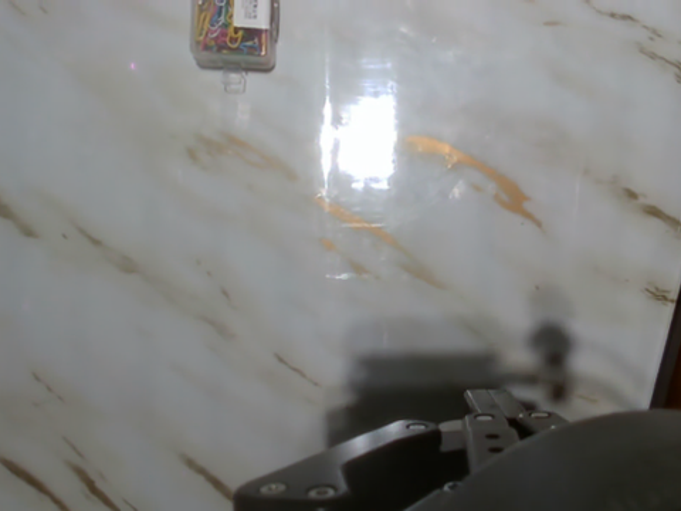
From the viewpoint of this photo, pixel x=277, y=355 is 439 millimeters away.
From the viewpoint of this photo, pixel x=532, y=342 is 433 millimeters away.
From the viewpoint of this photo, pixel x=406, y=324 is 435 millimeters away.
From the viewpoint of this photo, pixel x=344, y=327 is 437 millimeters away.
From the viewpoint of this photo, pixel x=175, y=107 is 437 millimeters away.
